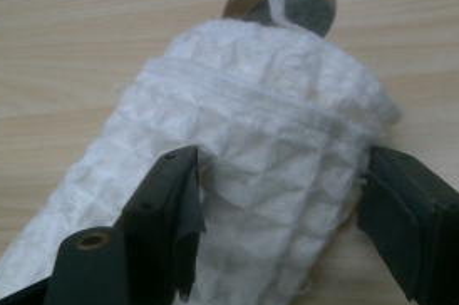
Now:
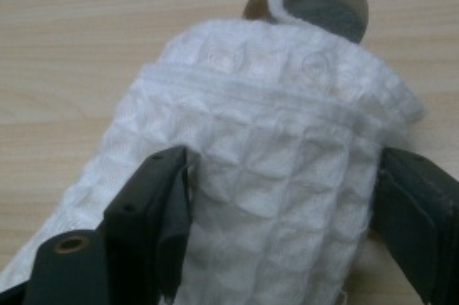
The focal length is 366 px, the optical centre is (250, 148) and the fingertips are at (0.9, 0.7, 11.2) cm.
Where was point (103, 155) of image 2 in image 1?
[104, 138]
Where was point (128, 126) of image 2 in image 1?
[129, 114]
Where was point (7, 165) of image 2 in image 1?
[17, 152]
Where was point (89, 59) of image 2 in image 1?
[89, 56]
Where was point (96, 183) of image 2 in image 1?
[95, 163]
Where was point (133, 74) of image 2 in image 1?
[134, 68]
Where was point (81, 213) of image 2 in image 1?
[78, 190]
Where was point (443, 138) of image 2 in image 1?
[423, 126]
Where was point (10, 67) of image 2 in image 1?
[20, 65]
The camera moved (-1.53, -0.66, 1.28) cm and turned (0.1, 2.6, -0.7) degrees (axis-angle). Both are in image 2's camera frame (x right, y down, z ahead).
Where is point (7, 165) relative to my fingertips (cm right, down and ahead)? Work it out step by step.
Same point in image 1: (17, 152)
Lens distortion: small
Without the rotation = (17, 152) rotated by (-0.1, -2.6, 0.7) degrees = (-7, 150)
Disparity in y = 150 − 165 = -15 px
Pixels from centre = 150 − 148 = 2 px
Depth = (focal length × move down − pixels from centre × move ahead) ÷ disparity = (366 × (-0.66) − 2 × 1.28) ÷ (-15) = (-241.56 − 2.56) ÷ (-15) = -244.12 ÷ (-15) = 16.3 cm
Right of the camera = (x − centre x) × depth ÷ focal length = (7 − 250) × 16.3 ÷ 366 = -10.8 cm
Down from the camera = (y − centre y) × depth ÷ focal length = (165 − 148) × 16.3 ÷ 366 = 0.8 cm
From the fingertips = (right, down, depth) − fingertips = (-10.8, 0.8, 16.3) − (0.9, 0.7, 11.2) = (-11.7, 0.1, 5.1) cm
Would closing now pinch that exact spot? no
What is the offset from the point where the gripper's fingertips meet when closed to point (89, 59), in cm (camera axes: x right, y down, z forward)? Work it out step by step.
Same point in image 1: (89, 56)
Lens distortion: small
Without the rotation = (89, 56) rotated by (-0.1, -2.6, 0.7) degrees = (70, 53)
Disparity in x = 70 − 89 = -19 px
Pixels from centre = 70 − 250 = -180 px
Depth = (focal length × move right − pixels from centre × move ahead) ÷ disparity = (366 × (-1.53) − (-180) × 1.28) ÷ (-19) = (-559.98 − (-230.4)) ÷ (-19) = -329.58 ÷ (-19) = 17.3 cm
Right of the camera = (x − centre x) × depth ÷ focal length = (89 − 250) × 17.3 ÷ 366 = -7.6 cm
Down from the camera = (y − centre y) × depth ÷ focal length = (59 − 148) × 17.3 ÷ 366 = -4.2 cm
From the fingertips = (right, down, depth) − fingertips = (-7.6, -4.2, 17.3) − (0.9, 0.7, 11.2) = (-8.5, -4.9, 6.1) cm
Would closing now pinch that exact spot? no
